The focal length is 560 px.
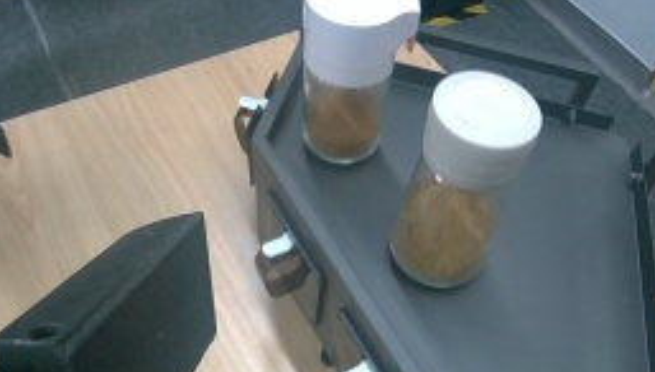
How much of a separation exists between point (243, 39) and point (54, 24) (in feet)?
1.77

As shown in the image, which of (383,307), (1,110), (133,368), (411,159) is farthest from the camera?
(1,110)

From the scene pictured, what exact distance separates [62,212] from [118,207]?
5.3 centimetres

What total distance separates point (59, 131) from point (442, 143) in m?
0.51

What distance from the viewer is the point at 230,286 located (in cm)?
55.5

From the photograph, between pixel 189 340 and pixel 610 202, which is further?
pixel 610 202

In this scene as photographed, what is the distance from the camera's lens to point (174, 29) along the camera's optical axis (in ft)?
5.79

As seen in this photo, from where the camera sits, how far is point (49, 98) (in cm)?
157.0

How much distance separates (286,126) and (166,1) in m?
1.53

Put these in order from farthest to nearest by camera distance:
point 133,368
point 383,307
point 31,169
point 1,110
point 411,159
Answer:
point 1,110 > point 31,169 > point 411,159 > point 383,307 > point 133,368

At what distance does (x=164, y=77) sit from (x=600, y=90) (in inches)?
60.81

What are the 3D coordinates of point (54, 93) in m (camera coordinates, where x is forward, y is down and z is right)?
(1.583, -0.244, -0.710)

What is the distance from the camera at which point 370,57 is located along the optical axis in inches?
15.11

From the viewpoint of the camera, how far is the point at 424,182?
34.0cm

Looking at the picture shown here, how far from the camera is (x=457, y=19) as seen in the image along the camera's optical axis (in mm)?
1915

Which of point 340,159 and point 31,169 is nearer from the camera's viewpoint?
point 340,159

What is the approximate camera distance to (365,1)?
379 mm

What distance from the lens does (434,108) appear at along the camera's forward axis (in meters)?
0.31

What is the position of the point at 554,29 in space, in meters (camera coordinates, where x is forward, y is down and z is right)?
(1.913, -0.565, 0.816)

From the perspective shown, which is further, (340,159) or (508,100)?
(340,159)

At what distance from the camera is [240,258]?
573 millimetres

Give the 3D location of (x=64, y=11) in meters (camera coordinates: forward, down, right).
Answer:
(1.792, -0.521, -0.773)

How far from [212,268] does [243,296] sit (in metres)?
0.04
